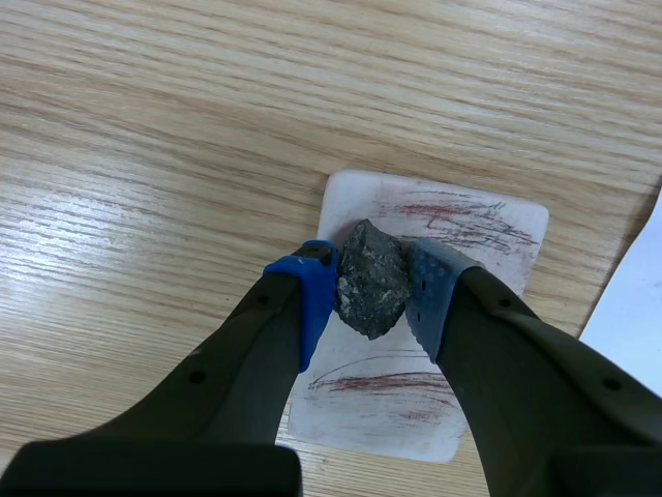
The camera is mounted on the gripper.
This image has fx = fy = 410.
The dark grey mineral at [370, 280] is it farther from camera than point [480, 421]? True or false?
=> true
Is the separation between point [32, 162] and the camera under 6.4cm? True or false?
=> false
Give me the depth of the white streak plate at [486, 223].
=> Somewhere near 11.5cm.
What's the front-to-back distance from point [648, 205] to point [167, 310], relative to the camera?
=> Point [167, 310] is 2.7cm farther back.
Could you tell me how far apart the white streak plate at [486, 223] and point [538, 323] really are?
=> I'd say 3.7cm.
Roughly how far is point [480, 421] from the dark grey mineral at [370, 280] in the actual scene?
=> ~4.9cm
